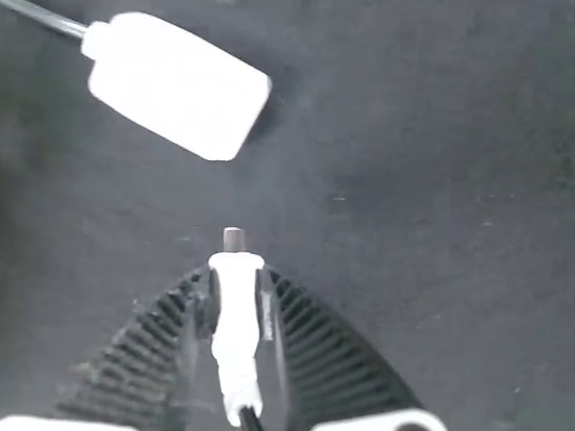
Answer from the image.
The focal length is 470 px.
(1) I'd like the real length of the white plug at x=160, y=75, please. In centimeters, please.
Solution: about 6.4 cm
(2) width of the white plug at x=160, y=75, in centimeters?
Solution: about 3.4 cm
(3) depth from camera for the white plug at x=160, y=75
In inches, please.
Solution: about 5.8 in
